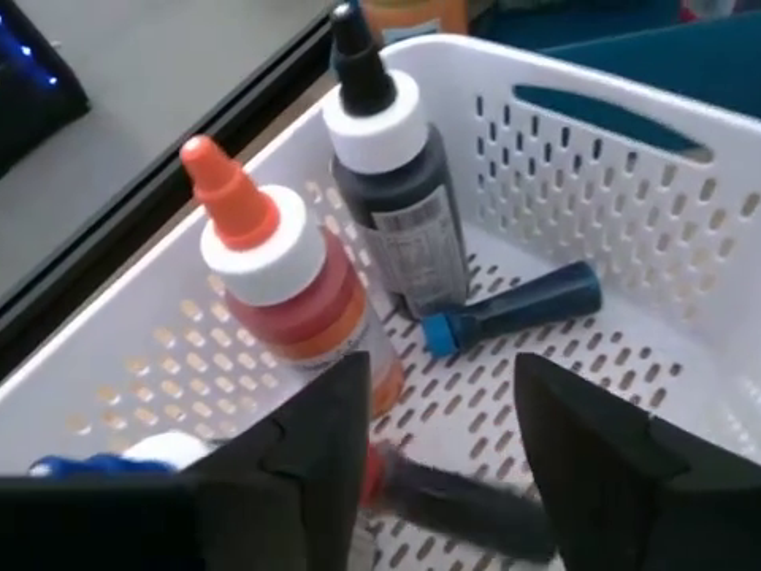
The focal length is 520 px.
For the fingers to point right at the basket at pixel [738, 243], the wrist-cam view says move up.
The horizontal offset in the image from the tool tip to the basket at pixel [738, 243] is 8.7 centimetres to the right.
The estimated depth of the basket at pixel [738, 243] from the camera is 14.5 centimetres.
